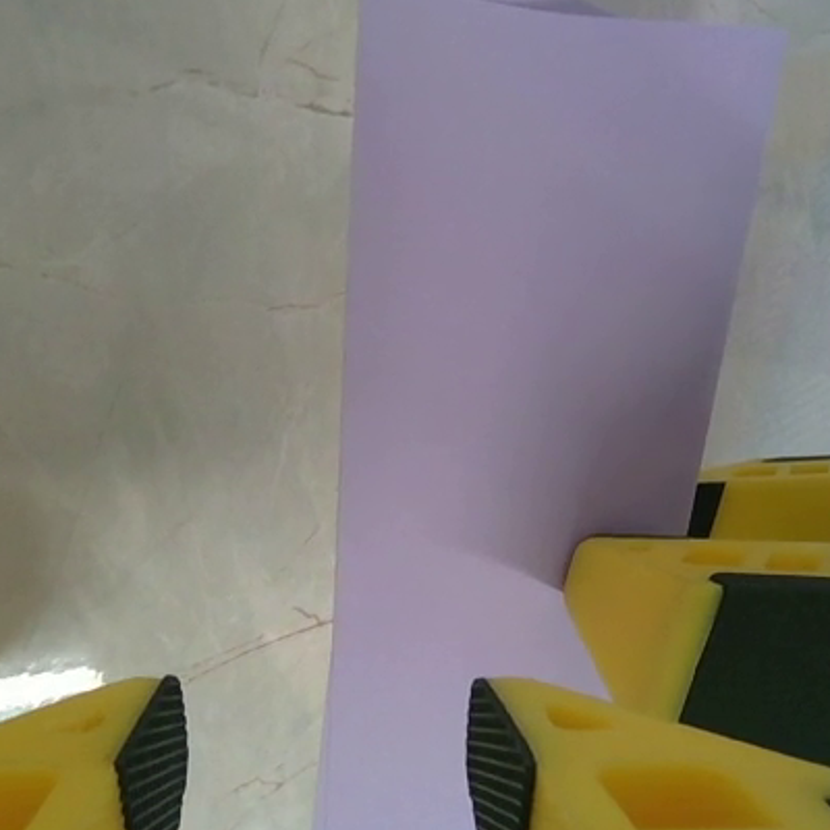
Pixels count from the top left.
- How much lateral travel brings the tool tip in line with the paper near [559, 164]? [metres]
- right by 0.044 metres
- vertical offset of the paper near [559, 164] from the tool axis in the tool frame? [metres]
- up by 0.047 metres
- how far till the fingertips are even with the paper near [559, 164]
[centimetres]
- 8.7 centimetres
